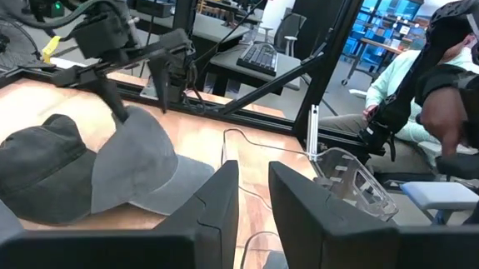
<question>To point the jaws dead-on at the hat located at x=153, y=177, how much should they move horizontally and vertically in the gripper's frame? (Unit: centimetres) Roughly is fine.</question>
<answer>Left: 11cm / down: 15cm</answer>
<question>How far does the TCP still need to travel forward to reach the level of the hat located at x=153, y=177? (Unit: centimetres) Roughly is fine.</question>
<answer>About 24cm</answer>
